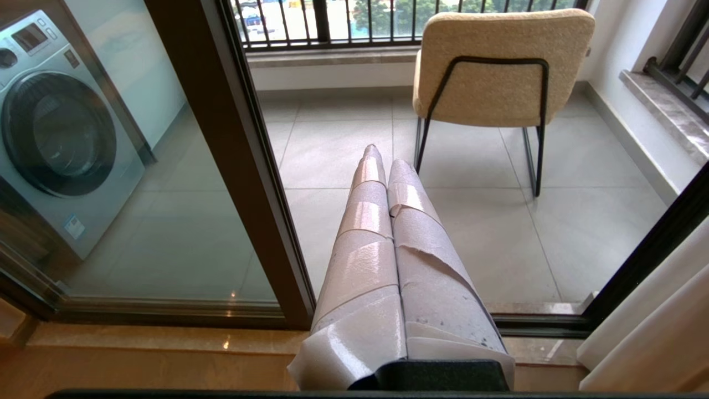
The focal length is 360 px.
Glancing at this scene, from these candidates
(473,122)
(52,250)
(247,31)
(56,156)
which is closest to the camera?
(56,156)

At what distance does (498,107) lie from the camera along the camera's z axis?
136.5 cm

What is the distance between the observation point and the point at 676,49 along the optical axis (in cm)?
166.5

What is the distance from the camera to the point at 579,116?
81.60 inches

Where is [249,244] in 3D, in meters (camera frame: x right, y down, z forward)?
(-0.267, 0.088, 0.902)

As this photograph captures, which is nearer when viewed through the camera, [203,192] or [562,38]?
[203,192]

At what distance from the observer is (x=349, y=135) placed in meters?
2.03

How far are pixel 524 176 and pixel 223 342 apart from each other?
1500mm

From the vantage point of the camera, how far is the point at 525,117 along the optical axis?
1.39m

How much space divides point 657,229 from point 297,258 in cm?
87.5

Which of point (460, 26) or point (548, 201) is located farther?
point (548, 201)

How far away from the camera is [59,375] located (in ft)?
3.86

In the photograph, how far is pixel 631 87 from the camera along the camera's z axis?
179.3cm

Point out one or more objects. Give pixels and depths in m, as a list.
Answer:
- beige stone sill (138,344): 1.218 m

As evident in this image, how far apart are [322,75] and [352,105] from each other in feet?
0.88

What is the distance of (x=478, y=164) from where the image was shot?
1.82 m

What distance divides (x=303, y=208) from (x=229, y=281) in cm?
66.1

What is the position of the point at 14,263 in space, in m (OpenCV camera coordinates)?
(-1.053, 0.165, 1.098)
